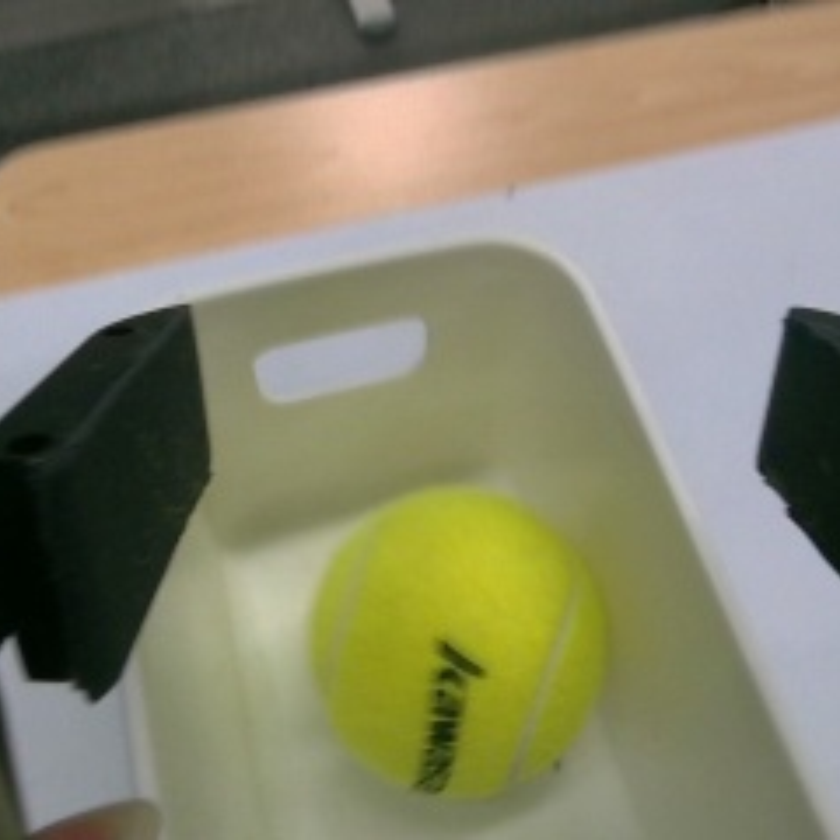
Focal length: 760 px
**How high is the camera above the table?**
0.207 metres

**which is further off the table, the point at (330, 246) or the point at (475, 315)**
the point at (475, 315)

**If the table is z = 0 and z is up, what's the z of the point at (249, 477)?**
0.035 metres

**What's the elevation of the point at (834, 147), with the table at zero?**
0.017 metres

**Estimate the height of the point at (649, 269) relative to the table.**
0.015 metres

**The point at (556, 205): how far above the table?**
0.018 metres

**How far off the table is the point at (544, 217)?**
0.017 metres

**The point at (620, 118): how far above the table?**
0.000 metres

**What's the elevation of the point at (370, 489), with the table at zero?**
0.018 metres

